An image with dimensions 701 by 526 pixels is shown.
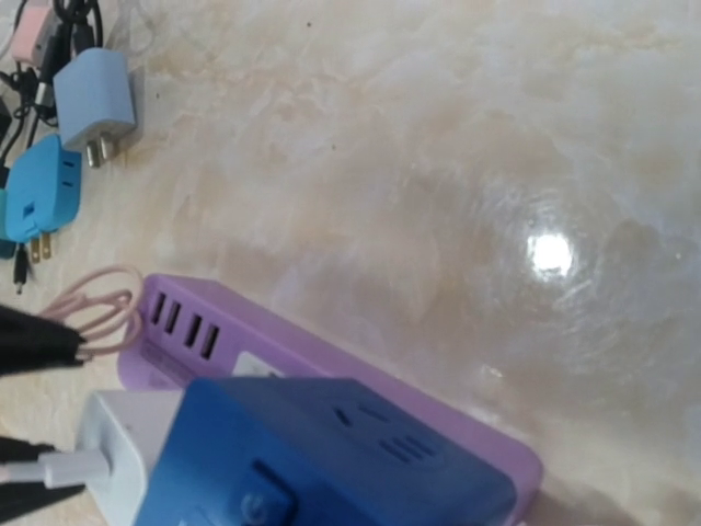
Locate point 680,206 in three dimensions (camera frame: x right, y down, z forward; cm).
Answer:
(9.6, -1.6, 14.5)

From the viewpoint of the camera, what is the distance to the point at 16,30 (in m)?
0.340

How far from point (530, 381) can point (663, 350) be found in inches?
1.56

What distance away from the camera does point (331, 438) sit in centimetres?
10.8

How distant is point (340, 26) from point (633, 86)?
119 millimetres

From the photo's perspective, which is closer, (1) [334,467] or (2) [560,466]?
(1) [334,467]

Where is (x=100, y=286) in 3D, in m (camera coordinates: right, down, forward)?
(-0.129, 0.012, 0.280)

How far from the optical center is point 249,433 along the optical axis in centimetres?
10.1

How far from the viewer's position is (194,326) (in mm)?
194

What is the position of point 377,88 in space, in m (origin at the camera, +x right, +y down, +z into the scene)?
(0.012, -0.066, 0.205)

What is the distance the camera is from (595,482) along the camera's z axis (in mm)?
146

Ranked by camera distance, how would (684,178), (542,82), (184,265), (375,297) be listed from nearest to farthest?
1. (684,178)
2. (542,82)
3. (375,297)
4. (184,265)

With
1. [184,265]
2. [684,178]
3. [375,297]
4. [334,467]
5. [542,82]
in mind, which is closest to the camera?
[334,467]

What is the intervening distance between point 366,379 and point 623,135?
0.109 metres

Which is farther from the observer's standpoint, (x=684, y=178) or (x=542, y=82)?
(x=542, y=82)

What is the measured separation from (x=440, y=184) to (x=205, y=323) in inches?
3.71

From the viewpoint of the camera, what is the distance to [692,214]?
143 millimetres

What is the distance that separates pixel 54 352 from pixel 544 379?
138 mm

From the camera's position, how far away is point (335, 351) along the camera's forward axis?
7.56 inches

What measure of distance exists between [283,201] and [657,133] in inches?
5.42

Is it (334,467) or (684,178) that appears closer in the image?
(334,467)

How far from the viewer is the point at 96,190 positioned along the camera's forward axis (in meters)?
0.295

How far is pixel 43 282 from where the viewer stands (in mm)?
313
